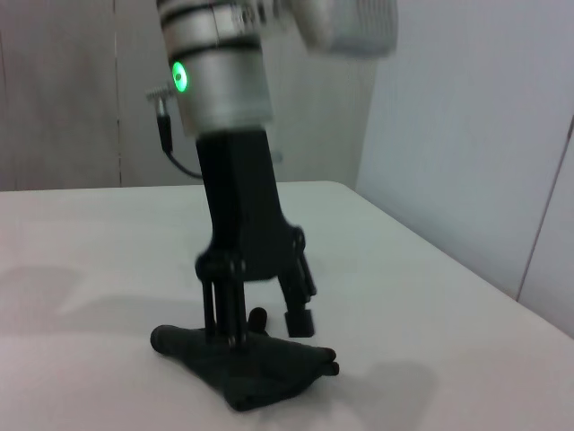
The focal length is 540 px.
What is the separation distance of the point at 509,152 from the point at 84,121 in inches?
55.92

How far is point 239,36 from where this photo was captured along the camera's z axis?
0.316 metres

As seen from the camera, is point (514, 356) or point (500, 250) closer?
point (514, 356)

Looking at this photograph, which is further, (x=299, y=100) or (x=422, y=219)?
(x=299, y=100)

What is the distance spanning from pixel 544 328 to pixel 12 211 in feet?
2.059

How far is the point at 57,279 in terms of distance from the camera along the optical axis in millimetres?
546

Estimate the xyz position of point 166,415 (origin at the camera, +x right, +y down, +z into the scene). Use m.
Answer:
(-0.090, 0.141, 0.389)

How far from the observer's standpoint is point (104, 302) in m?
0.517

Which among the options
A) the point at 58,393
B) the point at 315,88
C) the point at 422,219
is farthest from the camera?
the point at 315,88

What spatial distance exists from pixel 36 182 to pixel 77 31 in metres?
0.491

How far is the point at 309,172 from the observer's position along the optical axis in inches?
51.82

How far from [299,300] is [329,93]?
0.894 metres

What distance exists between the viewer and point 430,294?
59.9cm

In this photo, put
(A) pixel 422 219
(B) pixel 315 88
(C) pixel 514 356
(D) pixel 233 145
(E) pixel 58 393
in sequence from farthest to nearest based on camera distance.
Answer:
(B) pixel 315 88 → (A) pixel 422 219 → (C) pixel 514 356 → (E) pixel 58 393 → (D) pixel 233 145

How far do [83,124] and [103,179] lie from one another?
0.633 feet

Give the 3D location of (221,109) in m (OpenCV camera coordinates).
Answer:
(-0.042, -0.063, 0.319)

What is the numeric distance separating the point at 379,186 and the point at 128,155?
1.169 meters

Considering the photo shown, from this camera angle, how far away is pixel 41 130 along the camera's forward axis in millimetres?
1678

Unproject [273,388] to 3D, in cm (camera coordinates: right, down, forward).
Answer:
(-1.4, 12.8, 40.8)

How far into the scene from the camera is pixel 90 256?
59.7 cm

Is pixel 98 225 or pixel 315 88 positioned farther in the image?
pixel 315 88

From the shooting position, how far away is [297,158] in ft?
4.489

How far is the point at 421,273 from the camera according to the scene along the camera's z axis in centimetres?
64.4
